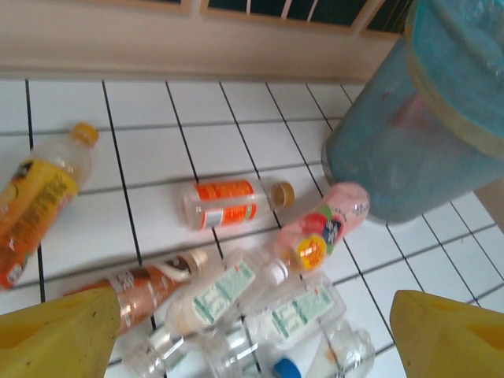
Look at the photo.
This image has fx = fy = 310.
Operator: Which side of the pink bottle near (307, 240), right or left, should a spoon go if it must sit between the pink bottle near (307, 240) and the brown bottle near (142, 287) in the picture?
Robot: left
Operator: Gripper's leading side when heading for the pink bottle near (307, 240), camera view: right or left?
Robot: right
